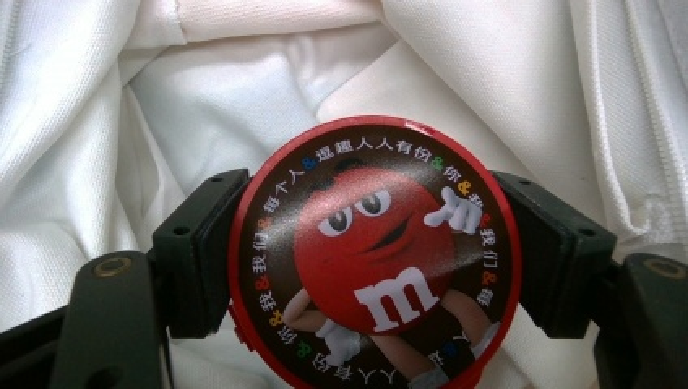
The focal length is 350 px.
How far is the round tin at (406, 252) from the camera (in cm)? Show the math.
Actual size ≈ 6.7 cm
Edge pixels: (229, 252), (520, 252)
Size in pixels = 520 - 229 = 291 px
Depth = focal length × actual size / size in pixels = 350 × 6.7 / 291 = 8.1 cm
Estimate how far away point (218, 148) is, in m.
0.167
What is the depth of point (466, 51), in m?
0.128
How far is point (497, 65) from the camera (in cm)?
12.7
